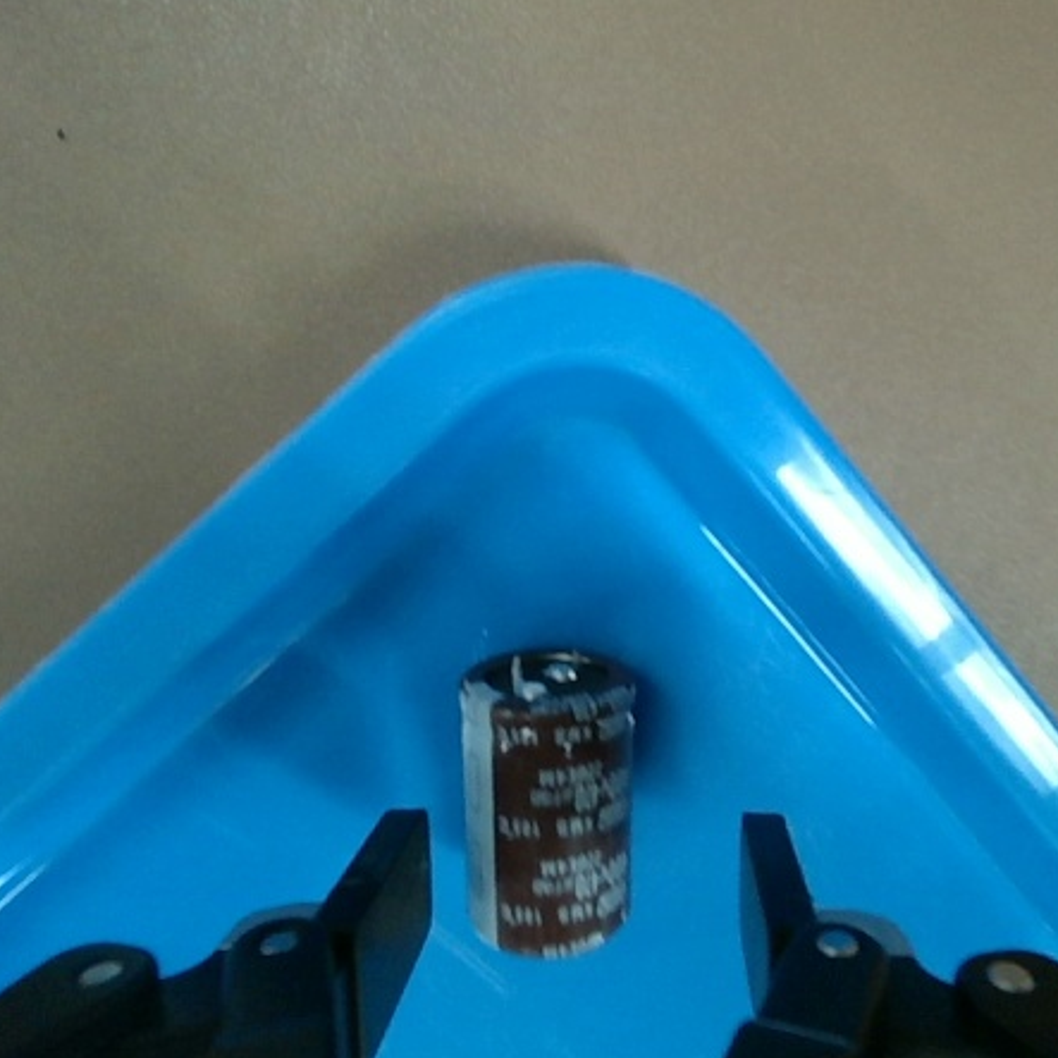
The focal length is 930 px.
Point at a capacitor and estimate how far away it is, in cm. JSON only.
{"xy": [545, 715], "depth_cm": 14.7}
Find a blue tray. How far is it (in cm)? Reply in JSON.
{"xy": [571, 464], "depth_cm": 16.6}
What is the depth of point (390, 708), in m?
0.17
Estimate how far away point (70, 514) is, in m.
0.16
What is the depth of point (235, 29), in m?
0.15
